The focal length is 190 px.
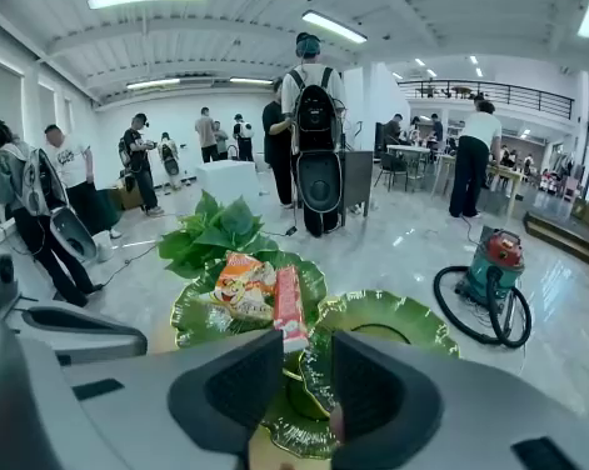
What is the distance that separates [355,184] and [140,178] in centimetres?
319.8

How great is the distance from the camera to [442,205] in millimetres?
2372

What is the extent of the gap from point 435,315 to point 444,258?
1.51m

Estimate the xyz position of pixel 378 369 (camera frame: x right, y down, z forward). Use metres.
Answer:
(0.034, 0.056, 0.063)

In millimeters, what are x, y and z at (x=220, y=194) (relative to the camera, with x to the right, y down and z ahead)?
(-1080, -593, 2656)

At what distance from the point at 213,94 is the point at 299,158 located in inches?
191.79

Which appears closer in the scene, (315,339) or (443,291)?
(315,339)

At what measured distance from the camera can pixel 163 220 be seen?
8.086 ft

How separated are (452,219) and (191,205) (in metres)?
3.83

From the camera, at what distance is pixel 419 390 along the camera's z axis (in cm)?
4.4

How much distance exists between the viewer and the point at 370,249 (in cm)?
152.0

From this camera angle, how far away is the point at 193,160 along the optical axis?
183.07 inches

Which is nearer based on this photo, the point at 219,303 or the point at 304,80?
the point at 219,303

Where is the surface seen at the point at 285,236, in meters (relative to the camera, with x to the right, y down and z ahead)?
(-0.085, 0.018, 1.816)

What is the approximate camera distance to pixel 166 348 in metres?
0.38

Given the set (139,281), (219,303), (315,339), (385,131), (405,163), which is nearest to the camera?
(219,303)

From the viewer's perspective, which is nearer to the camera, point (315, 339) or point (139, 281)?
point (315, 339)

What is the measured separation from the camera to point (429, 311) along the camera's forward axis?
0.741ft

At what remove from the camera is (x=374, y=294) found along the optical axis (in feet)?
0.91

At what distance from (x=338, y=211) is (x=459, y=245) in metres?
1.25

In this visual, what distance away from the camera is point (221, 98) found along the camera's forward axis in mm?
4352

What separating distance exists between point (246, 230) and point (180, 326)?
0.21 meters

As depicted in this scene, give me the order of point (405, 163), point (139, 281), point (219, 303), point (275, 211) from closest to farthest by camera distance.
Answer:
point (219, 303), point (139, 281), point (275, 211), point (405, 163)
